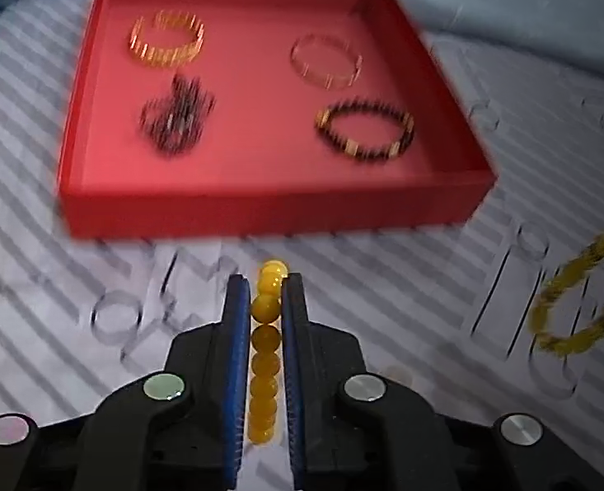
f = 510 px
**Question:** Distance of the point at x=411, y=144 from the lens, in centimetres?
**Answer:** 34.9 cm

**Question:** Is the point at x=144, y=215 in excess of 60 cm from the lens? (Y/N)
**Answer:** N

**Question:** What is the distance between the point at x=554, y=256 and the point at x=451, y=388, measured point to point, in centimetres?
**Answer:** 13.1 cm

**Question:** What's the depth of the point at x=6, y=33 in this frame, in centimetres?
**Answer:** 33.6 cm

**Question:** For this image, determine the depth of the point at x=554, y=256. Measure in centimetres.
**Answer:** 32.1 cm

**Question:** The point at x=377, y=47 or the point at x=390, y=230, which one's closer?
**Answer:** The point at x=390, y=230

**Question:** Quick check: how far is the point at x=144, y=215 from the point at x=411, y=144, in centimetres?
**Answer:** 19.6 cm

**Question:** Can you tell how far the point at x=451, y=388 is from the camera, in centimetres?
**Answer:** 25.8 cm

